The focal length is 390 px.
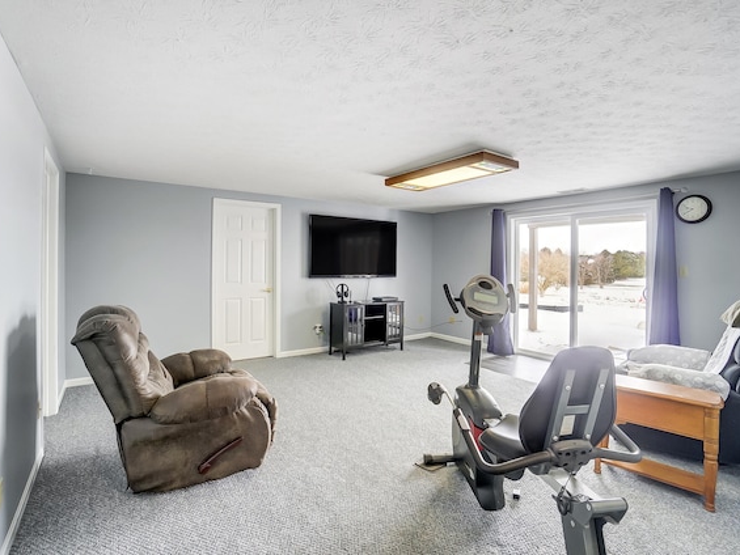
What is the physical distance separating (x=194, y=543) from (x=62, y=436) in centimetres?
183

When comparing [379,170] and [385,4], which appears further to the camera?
[379,170]

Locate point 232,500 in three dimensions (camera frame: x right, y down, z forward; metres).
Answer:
(-0.75, 1.22, 2.12)

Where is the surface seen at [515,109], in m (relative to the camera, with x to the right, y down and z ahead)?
(0.88, -1.02, 2.31)

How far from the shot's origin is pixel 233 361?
5.01 m

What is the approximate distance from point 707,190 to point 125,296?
623 centimetres

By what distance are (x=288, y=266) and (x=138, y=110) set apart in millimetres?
3123

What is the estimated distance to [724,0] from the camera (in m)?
1.33

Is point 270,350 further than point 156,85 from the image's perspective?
Yes

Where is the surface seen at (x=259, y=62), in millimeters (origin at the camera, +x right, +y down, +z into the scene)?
(-513, -1008, 1815)

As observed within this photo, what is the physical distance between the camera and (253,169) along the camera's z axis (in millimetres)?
3835

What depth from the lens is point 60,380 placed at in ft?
12.4

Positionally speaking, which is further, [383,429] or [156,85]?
[383,429]

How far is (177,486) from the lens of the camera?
222cm

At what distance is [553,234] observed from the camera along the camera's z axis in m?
5.33

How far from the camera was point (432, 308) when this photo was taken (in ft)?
22.9

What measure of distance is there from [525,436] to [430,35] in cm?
166

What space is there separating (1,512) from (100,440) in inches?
49.6

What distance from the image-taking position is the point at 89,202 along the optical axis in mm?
4136

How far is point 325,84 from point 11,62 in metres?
1.43

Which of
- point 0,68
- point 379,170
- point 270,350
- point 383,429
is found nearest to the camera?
point 0,68

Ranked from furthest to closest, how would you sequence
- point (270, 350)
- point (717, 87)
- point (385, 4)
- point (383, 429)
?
1. point (270, 350)
2. point (383, 429)
3. point (717, 87)
4. point (385, 4)

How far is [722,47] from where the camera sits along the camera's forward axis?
1615 mm
